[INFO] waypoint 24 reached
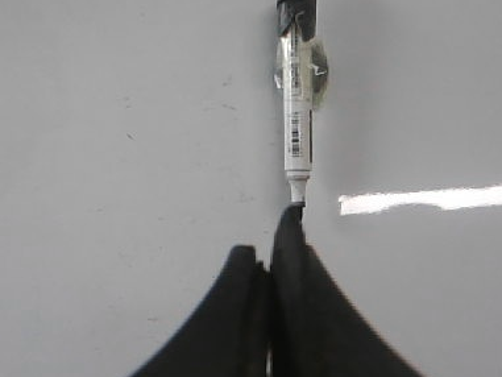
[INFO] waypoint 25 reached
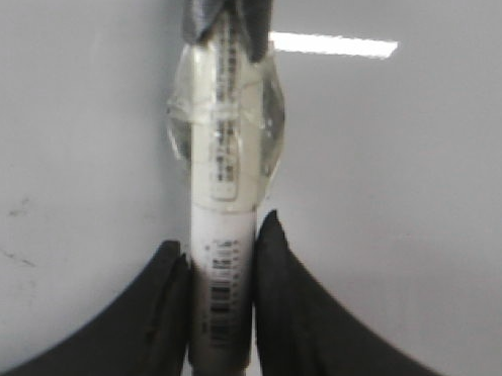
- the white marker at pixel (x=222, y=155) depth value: 11 cm
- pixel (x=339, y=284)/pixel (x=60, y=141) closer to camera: pixel (x=60, y=141)
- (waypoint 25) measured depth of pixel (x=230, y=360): 11 cm
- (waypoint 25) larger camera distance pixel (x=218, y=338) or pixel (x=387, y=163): pixel (x=387, y=163)
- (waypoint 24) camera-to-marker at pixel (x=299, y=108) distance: 34 cm
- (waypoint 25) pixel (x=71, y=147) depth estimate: 13 cm
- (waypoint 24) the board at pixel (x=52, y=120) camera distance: 36 cm
